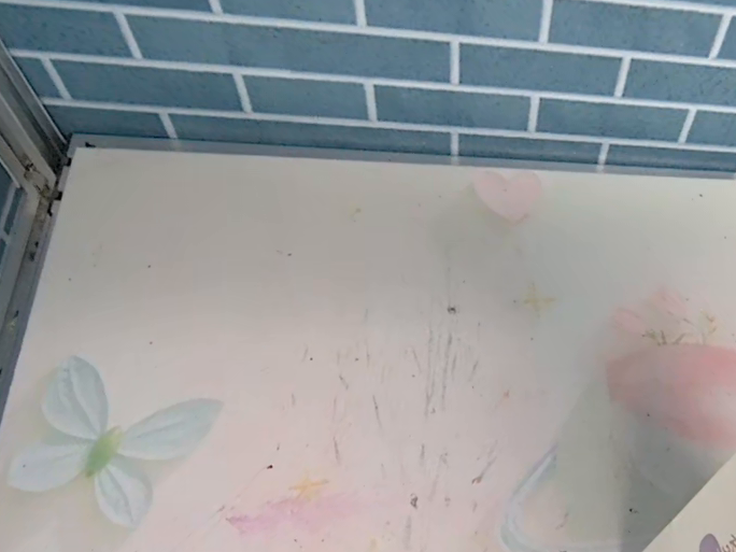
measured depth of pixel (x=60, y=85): 60.6 cm.
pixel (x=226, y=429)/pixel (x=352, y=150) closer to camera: Pixel (x=226, y=429).
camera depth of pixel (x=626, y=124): 55.9 cm.
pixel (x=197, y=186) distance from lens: 59.6 cm.
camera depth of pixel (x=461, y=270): 53.5 cm.
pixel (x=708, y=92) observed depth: 52.4 cm.
